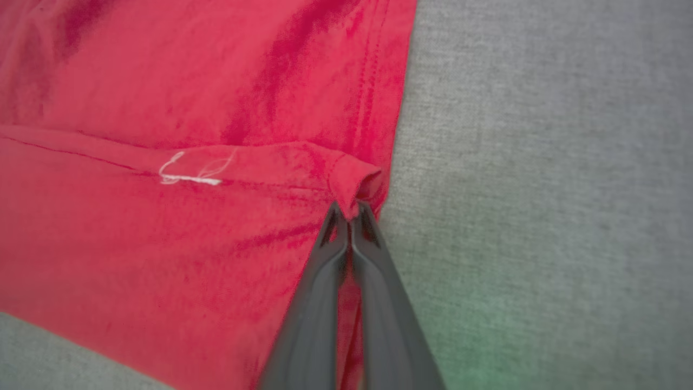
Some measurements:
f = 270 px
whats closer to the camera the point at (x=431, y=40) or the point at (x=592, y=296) The point at (x=592, y=296)
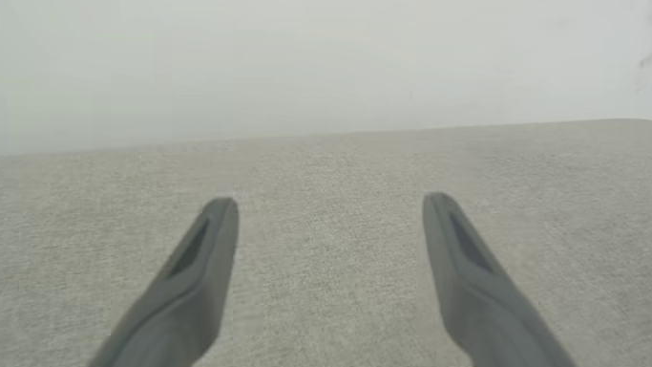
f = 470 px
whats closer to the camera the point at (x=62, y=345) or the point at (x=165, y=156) The point at (x=62, y=345)
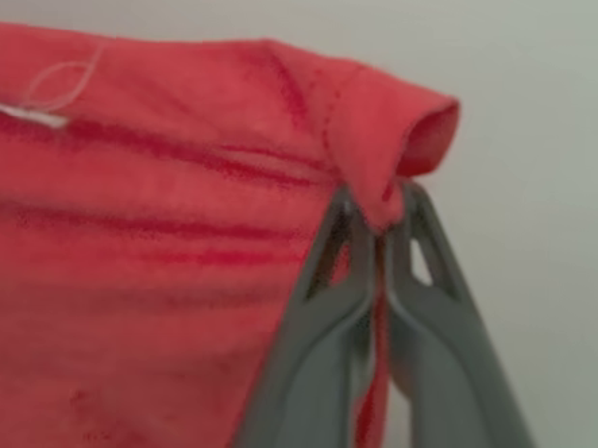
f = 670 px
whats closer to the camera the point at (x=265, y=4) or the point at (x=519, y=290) The point at (x=265, y=4)
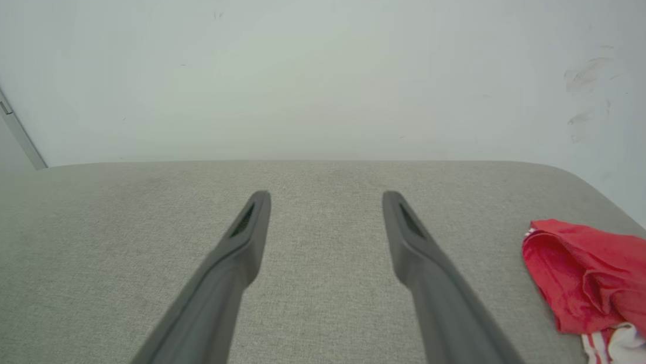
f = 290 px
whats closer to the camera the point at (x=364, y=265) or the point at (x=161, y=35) The point at (x=364, y=265)
